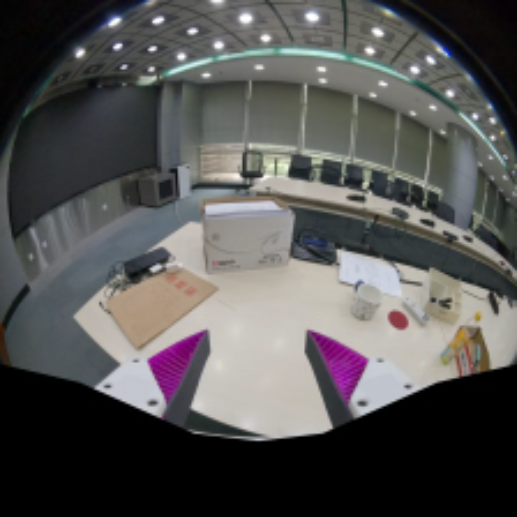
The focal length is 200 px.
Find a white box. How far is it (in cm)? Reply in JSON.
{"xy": [248, 234], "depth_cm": 67.9}
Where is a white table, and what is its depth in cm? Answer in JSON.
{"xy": [255, 335], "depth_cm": 51.5}
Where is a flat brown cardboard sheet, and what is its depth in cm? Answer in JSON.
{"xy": [162, 305], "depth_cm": 56.9}
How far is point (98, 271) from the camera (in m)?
1.85
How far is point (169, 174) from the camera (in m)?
3.60
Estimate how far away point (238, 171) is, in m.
4.82
